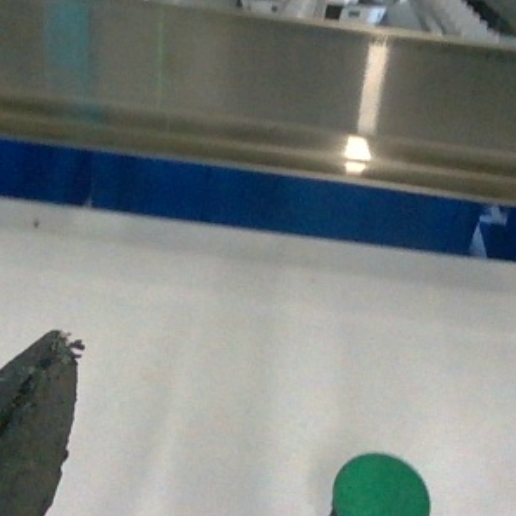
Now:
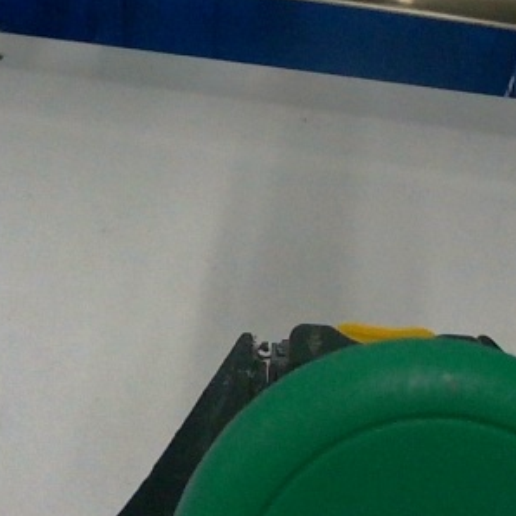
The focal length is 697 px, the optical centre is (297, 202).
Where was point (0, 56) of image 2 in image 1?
[36, 223]
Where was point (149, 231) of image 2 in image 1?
[186, 377]
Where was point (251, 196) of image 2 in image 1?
[273, 345]
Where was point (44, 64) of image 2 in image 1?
[77, 230]
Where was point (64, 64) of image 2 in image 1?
[96, 230]
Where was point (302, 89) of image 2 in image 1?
[307, 252]
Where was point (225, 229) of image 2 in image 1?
[254, 374]
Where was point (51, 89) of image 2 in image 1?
[85, 252]
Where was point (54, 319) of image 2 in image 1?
[106, 458]
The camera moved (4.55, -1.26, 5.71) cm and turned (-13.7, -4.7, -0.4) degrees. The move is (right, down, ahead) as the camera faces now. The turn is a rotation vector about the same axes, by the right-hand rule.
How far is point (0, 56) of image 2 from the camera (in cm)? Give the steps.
Same point in image 1: (36, 223)
Lens distortion: small
Corrected for the turn = (36, 223) rotated by (13.7, 4.7, 0.4) degrees = (95, 54)
Disparity in x = 95 - 0 = 95 px
Pixels from centre = 95 - 297 = -202 px
Depth = (focal length * move right - pixels from centre * move ahead) / disparity = (697 * 4.55 - (-202) * 5.71) / 95 = (3171.35 - (-1153.42)) / 95 = 4324.77 / 95 = 45.5 cm
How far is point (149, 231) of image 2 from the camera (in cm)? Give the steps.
Same point in image 1: (186, 377)
Lens distortion: small
Corrected for the turn = (186, 377) rotated by (13.7, 4.7, 0.4) degrees = (246, 205)
Disparity in x = 246 - 149 = 97 px
Pixels from centre = 246 - 297 = -51 px
Depth = (focal length * move right - pixels from centre * move ahead) / disparity = (697 * 4.55 - (-51) * 5.71) / 97 = (3171.35 - (-291.21)) / 97 = 3462.56 / 97 = 35.7 cm
